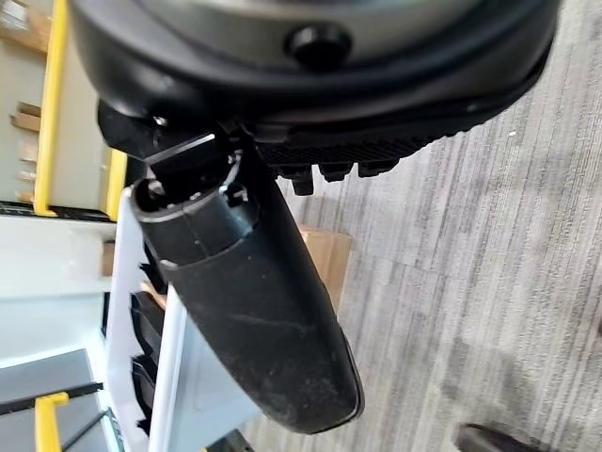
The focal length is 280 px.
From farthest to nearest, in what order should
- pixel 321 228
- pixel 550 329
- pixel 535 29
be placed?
1. pixel 321 228
2. pixel 550 329
3. pixel 535 29

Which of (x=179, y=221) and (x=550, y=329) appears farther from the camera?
(x=550, y=329)

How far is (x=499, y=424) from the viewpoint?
519mm

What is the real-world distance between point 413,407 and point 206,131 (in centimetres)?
74.5

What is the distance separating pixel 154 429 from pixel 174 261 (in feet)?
1.729

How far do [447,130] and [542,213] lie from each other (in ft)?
1.966

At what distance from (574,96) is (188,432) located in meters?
0.897

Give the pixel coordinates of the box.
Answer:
(132, 312)

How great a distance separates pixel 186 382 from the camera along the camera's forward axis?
1.560ft

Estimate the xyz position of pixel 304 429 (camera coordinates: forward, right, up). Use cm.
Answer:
(9.0, 0.1, -6.2)

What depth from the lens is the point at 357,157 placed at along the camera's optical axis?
0.073m

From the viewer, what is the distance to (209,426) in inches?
21.38

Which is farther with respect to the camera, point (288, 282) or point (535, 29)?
point (288, 282)

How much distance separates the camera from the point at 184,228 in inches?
2.43

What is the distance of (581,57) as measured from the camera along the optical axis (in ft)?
1.575

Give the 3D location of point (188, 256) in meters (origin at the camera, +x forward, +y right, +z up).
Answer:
(0.064, -0.025, -0.005)

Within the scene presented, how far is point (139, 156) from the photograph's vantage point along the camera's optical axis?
0.064 m

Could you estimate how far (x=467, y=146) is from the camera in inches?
23.59
